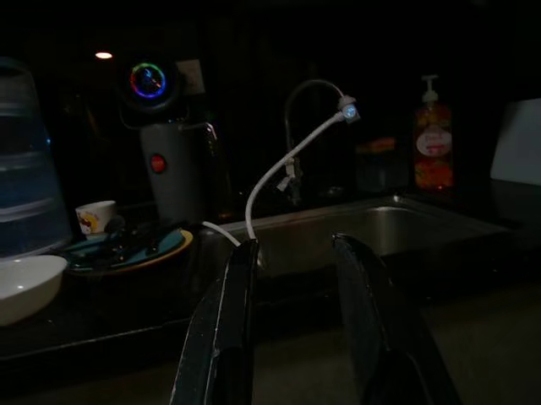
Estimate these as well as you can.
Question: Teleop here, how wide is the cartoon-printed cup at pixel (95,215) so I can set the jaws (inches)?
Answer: About 3.1in, judging by the image.

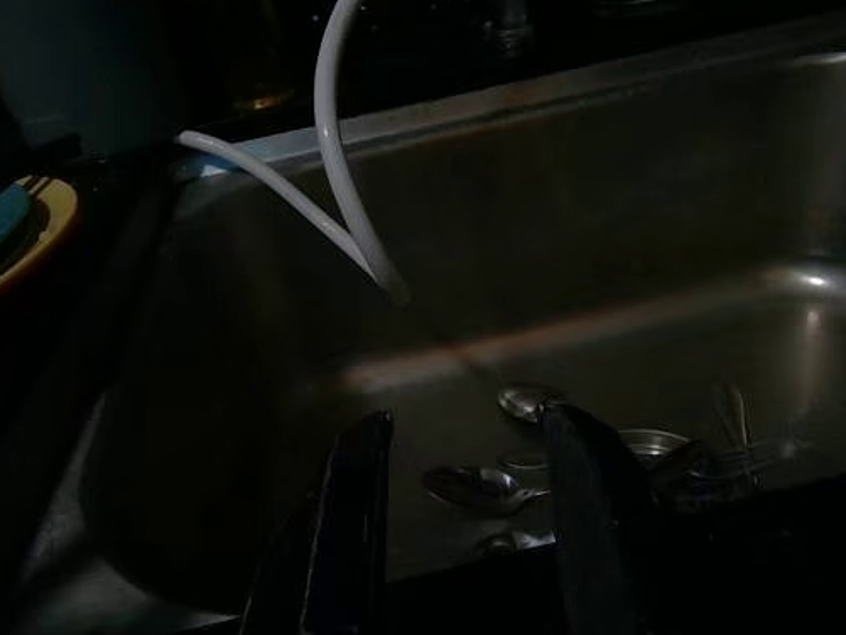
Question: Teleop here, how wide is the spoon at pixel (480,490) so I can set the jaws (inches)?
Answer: About 1.3in, judging by the image.

